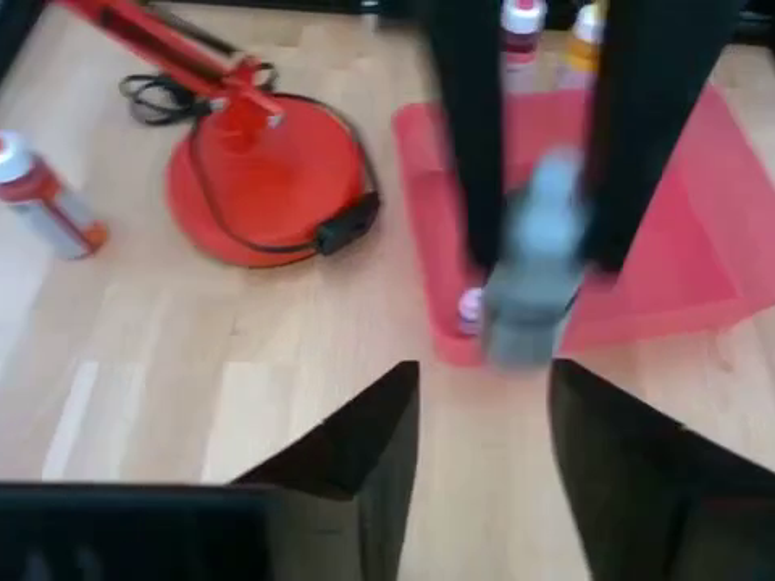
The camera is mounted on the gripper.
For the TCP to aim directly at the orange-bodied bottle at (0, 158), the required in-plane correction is 10.2 inches to the left and 1.1 inches up.
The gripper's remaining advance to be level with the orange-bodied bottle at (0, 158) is 8.1 inches.
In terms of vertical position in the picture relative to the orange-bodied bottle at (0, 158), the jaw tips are further down.
